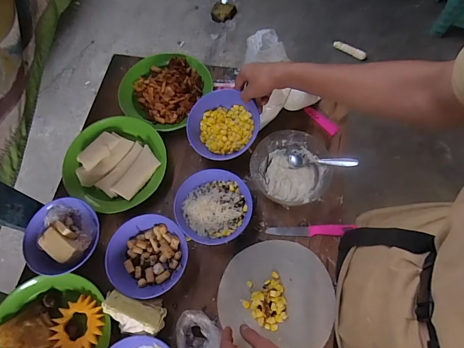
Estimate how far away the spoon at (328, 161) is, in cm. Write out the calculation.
Edges: (288, 160), (358, 160)
Physical span parallel to the image plane: about 13.9 cm
Span in pixels = 358 - 288 = 70 px
Focal length: about 330 px
Depth = focal length * physical span / span in pixels = 330 * 13.9 / 70 = 65.5 cm
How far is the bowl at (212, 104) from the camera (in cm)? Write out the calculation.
Edges: (186, 124), (260, 124)
Physical span parallel to the image plane: about 15.7 cm
Span in pixels = 260 - 186 = 74 px
Depth = focal length * physical span / span in pixels = 330 * 15.7 / 74 = 70.0 cm
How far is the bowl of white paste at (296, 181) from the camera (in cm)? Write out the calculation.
Edges: (249, 168), (332, 168)
Physical span parallel to the image plane: about 16.6 cm
Span in pixels = 332 - 249 = 83 px
Depth = focal length * physical span / span in pixels = 330 * 16.6 / 83 = 66.0 cm
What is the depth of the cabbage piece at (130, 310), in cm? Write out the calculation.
Edges: (101, 303), (165, 317)
Physical span parallel to the image plane: about 11.1 cm
Span in pixels = sqrt((165 - 101)^2 + (317 - 303)^2) = 66 px
Depth = focal length * physical span / span in pixels = 330 * 11.1 / 66 = 55.5 cm
